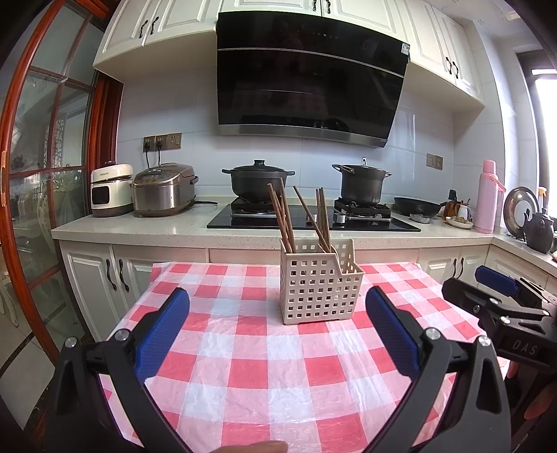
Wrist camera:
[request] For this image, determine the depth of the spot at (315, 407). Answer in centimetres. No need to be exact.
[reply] 20 cm
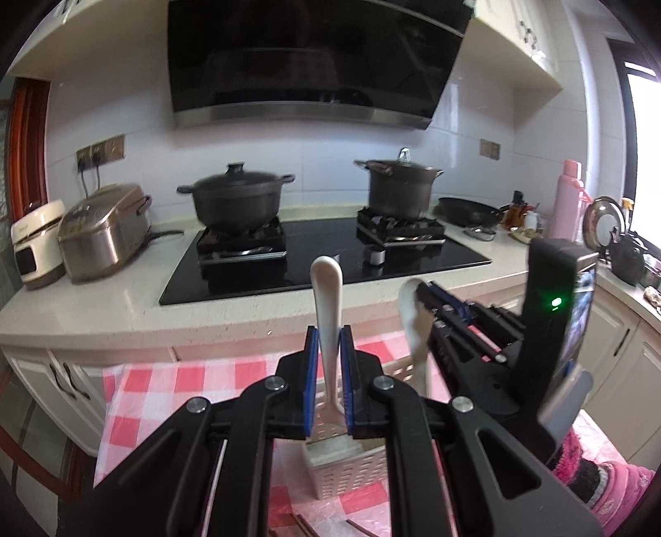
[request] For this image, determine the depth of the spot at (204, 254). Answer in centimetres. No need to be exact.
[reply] 53 cm
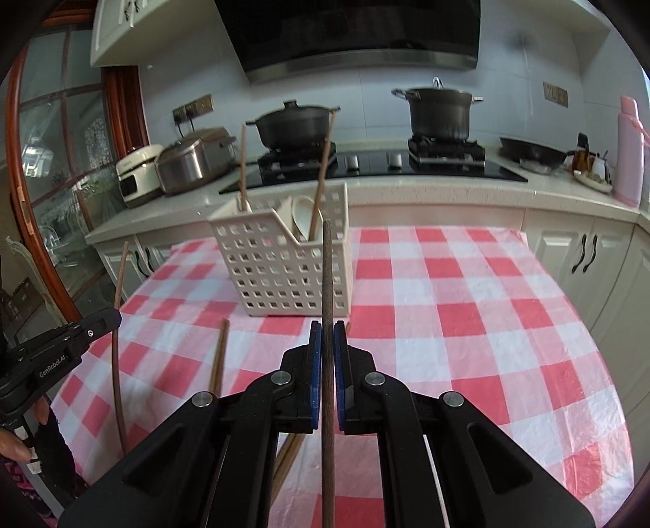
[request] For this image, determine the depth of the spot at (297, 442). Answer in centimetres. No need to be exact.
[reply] 18 cm
